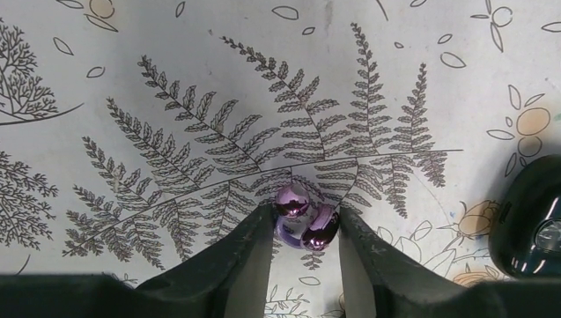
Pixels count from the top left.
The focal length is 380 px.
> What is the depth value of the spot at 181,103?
Estimated at 137 millimetres.
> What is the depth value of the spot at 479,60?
Estimated at 128 millimetres.
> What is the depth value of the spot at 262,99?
Estimated at 135 millimetres.
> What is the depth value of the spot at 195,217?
Estimated at 153 millimetres.
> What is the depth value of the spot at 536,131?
Estimated at 137 millimetres.
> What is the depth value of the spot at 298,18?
Estimated at 125 millimetres.
